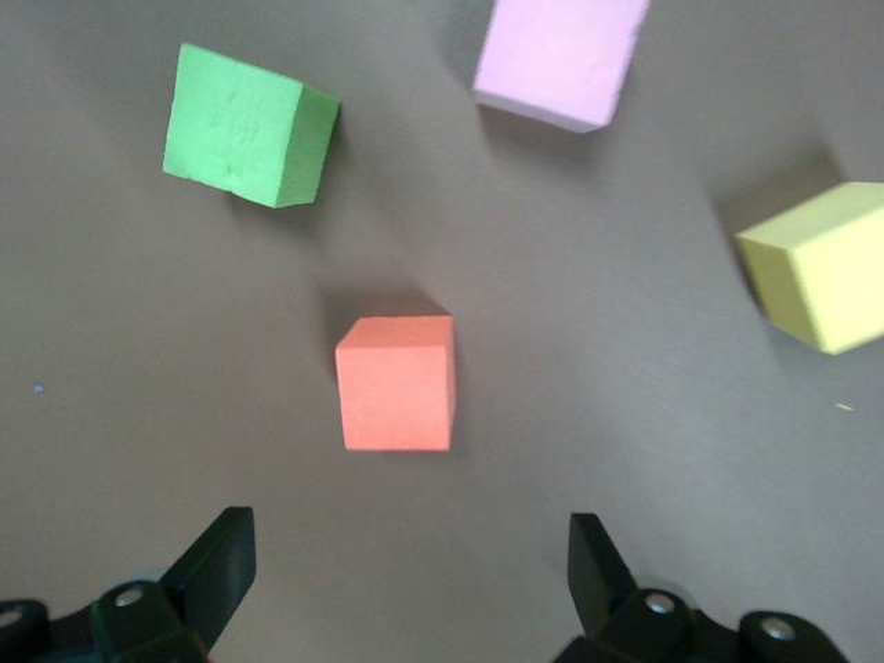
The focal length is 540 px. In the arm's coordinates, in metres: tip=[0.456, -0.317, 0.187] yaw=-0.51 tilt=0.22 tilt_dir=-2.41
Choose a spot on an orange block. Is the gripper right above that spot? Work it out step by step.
Orange block: at (398, 381)
Spot straight below the gripper: (443, 385)
Gap right in the picture ≈ -0.024 m
Gap up in the picture ≈ 0.002 m
Picture right, in the arm's axes = (cos(yaw), sin(yaw)) = (cos(-0.51), sin(-0.51)) = (0.873, -0.488)
Picture up, in the arm's axes = (-sin(yaw), cos(yaw)) = (0.488, 0.873)
Move = gap right × picture right + gap up × picture up = -0.024 × (0.873, -0.488) + 0.002 × (0.488, 0.873) = (-0.020, 0.013) m
Target = tip + move = (0.456, -0.317) + (-0.020, 0.013) = (0.436, -0.304) m
Distance to move = √((-0.020)² + 0.013²) = 0.024 m
Lined up (within 0.02 m)? 0.024 ≥ 0.02, so no
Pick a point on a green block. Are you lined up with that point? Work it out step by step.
Green block: at (247, 123)
Spot straight below the gripper: (443, 385)
Gap right in the picture ≈ -0.090 m
Gap up in the picture ≈ 0.133 m
Picture right, in the arm's axes = (cos(yaw), sin(yaw)) = (cos(-0.51), sin(-0.51)) = (0.873, -0.488)
Picture up, in the arm's axes = (-sin(yaw), cos(yaw)) = (0.488, 0.873)
Move = gap right × picture right + gap up × picture up = -0.090 × (0.873, -0.488) + 0.133 × (0.488, 0.873) = (-0.014, 0.160) m
Target = tip + move = (0.456, -0.317) + (-0.014, 0.160) = (0.442, -0.157) m
Distance to move = √((-0.014)² + 0.160²) = 0.161 m
Lined up (within 0.02 m)? 0.161 ≥ 0.02, so no
